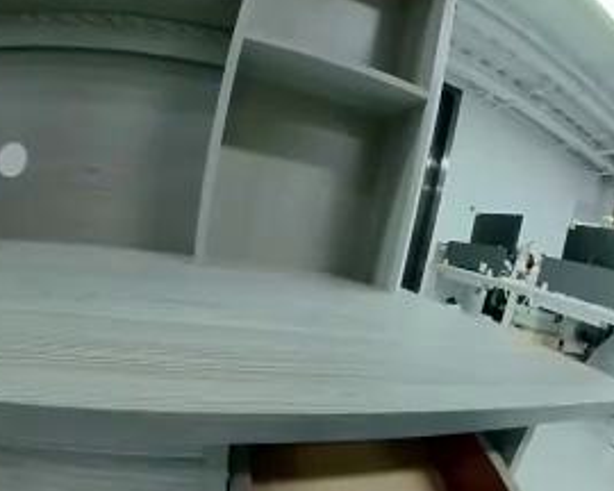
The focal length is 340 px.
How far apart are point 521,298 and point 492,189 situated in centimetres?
154.9

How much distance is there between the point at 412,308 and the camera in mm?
358

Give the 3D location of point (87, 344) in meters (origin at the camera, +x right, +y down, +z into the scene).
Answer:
(-0.089, 0.035, 0.122)

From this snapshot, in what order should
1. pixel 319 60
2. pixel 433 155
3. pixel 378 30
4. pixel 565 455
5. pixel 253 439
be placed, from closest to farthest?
1. pixel 253 439
2. pixel 319 60
3. pixel 378 30
4. pixel 565 455
5. pixel 433 155

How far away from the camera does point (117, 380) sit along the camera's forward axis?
98 mm

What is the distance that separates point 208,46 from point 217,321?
45.8 cm

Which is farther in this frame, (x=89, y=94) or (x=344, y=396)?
(x=89, y=94)

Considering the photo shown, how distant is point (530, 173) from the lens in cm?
368.1

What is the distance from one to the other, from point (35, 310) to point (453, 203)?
3.77m

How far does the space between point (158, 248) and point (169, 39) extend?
300 millimetres

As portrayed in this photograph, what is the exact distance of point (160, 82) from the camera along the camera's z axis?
19.06 inches

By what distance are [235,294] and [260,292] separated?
0.03 meters

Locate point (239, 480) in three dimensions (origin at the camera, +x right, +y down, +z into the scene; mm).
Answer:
(-36, 113, 141)

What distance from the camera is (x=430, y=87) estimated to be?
45.8 centimetres

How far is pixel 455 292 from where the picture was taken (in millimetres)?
3378

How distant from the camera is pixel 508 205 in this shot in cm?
364.3

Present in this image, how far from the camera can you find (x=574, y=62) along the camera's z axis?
2.51 m

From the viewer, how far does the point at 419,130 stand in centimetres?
46.3

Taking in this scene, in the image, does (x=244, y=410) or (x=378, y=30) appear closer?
(x=244, y=410)

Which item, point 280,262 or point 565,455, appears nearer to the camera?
point 280,262

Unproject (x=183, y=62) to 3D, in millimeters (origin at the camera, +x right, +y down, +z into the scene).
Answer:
(-177, -271, 489)

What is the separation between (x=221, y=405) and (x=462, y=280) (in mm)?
3348

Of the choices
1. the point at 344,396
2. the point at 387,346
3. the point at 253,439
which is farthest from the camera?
the point at 387,346
